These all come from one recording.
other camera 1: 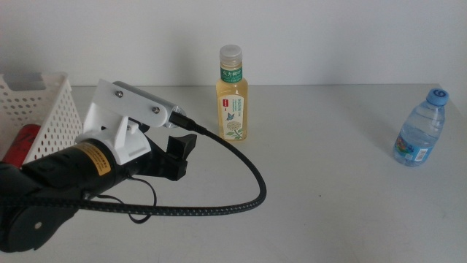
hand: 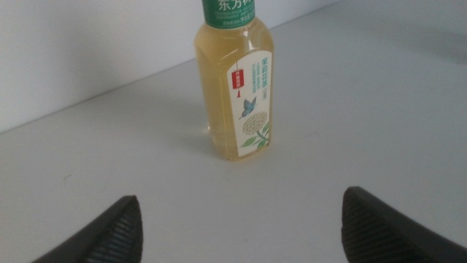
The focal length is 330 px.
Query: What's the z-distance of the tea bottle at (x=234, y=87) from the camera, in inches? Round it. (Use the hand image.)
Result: 11 in
